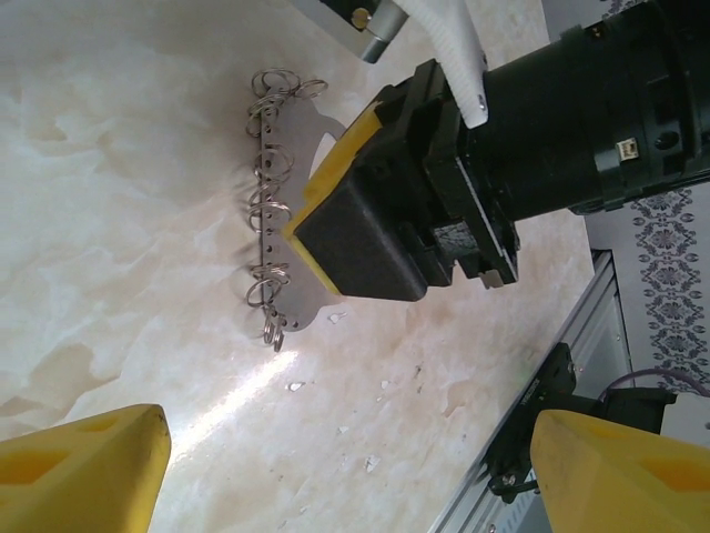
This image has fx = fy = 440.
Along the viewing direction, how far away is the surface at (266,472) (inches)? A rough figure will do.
around 10 in
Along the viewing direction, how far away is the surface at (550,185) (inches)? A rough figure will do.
around 6 in
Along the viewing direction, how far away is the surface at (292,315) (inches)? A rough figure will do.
around 11 in
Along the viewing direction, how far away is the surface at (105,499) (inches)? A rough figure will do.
around 3 in
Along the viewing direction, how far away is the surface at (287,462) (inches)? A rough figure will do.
around 11 in
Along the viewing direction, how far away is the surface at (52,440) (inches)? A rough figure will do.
around 3 in
